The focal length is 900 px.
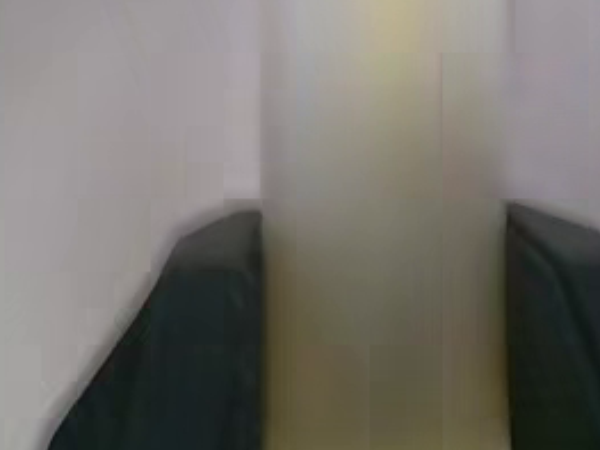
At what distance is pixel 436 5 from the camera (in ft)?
0.28

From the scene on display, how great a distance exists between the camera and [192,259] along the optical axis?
75 millimetres

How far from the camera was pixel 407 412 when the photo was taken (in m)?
0.09

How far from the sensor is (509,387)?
8.5 cm

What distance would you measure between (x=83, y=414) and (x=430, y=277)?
35mm

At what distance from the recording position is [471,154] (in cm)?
8.6

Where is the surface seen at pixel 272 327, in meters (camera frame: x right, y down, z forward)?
(-0.003, 0.009, 0.085)

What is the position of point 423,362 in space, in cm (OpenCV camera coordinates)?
(1.1, 1.3, 8.5)

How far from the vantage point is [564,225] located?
81 millimetres

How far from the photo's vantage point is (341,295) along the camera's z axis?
0.277ft

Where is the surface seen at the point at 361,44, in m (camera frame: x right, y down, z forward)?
(0.006, -0.017, 0.085)

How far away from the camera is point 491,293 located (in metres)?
0.09

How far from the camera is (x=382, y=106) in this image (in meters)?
0.09
